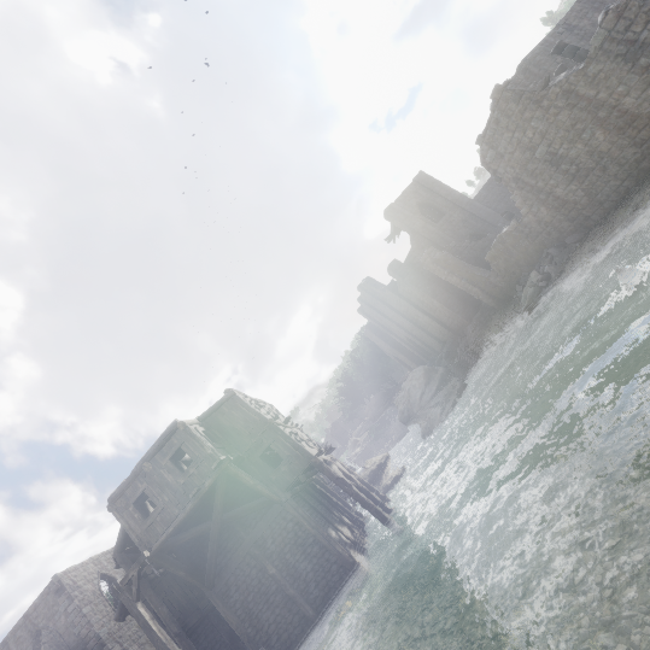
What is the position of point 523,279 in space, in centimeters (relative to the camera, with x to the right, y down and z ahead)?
(1282, -299, 2572)

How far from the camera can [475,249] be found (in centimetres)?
3211

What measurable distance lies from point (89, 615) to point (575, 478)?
97.8 ft

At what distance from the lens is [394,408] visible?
69037mm

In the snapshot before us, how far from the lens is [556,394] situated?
12354 millimetres

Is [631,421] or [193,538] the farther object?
[193,538]

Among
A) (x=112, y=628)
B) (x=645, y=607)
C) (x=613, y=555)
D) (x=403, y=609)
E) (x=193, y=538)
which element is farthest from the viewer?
(x=112, y=628)

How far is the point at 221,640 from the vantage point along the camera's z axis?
2045 centimetres

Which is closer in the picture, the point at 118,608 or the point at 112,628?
the point at 118,608

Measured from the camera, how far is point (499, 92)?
1742cm

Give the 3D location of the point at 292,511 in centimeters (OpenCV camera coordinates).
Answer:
(-150, 842, 1745)

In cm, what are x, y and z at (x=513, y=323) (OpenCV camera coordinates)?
(1192, -10, 2531)

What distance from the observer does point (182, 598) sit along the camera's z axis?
63.1 ft

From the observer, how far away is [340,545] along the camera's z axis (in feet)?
55.8

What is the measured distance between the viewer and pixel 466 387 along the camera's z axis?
2813 cm

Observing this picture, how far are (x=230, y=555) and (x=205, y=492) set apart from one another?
3.55 metres

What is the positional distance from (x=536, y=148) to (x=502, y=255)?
27.1 feet

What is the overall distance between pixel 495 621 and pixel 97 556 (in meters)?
31.6

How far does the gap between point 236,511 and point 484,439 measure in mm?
10964

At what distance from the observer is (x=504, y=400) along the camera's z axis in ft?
56.8

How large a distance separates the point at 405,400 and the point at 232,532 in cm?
2431

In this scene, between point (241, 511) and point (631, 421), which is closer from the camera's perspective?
point (631, 421)

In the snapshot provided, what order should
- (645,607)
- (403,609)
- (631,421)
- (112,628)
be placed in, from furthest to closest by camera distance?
1. (112,628)
2. (403,609)
3. (631,421)
4. (645,607)
